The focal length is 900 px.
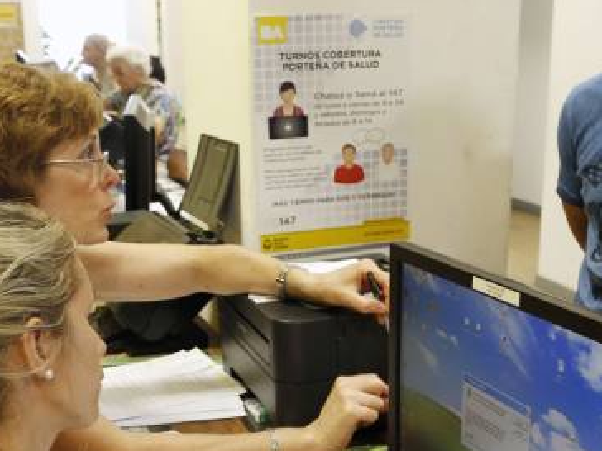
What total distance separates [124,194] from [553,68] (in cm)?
241

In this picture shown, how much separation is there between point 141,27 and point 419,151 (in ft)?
35.3

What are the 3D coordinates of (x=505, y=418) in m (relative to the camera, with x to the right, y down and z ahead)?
(0.22, 0.21, 0.95)

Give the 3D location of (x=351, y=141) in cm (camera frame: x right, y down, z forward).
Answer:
(11, -18, 188)

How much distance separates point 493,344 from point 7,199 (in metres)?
0.86

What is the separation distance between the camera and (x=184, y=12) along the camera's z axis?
7.24 ft

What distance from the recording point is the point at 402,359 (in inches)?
46.1

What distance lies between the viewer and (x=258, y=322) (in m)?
1.54

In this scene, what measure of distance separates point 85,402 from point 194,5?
4.22 ft

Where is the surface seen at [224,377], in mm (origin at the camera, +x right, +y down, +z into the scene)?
(-146, 291, 1719)

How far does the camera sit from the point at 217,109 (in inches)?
79.5

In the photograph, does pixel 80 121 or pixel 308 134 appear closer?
pixel 80 121

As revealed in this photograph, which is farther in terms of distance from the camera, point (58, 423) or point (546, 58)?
point (546, 58)

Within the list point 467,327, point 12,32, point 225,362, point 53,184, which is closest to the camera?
point 467,327

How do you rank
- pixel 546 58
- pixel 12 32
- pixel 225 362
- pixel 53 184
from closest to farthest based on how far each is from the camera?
1. pixel 53 184
2. pixel 225 362
3. pixel 546 58
4. pixel 12 32

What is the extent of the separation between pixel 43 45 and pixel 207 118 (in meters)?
8.77

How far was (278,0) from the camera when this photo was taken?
1.77 metres

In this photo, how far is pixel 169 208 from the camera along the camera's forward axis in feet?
8.52

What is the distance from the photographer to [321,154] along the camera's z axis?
186 centimetres

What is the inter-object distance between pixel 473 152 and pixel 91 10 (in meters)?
13.0

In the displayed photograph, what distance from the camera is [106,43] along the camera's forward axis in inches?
234

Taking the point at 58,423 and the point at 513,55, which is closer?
the point at 58,423

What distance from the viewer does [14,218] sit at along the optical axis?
98cm
